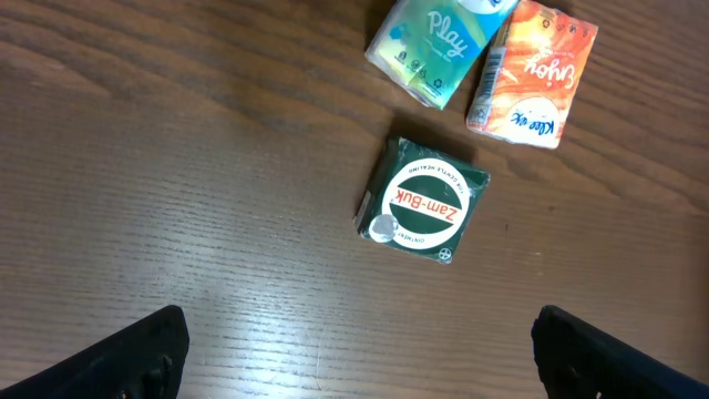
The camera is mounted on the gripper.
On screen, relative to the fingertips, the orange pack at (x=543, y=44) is higher.
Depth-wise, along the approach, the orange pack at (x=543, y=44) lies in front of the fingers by 0.147 metres.
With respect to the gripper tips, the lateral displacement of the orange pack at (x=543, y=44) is 0.105 metres to the right.
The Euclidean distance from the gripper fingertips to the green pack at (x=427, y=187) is 0.125 metres.
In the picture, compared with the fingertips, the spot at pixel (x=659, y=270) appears higher.
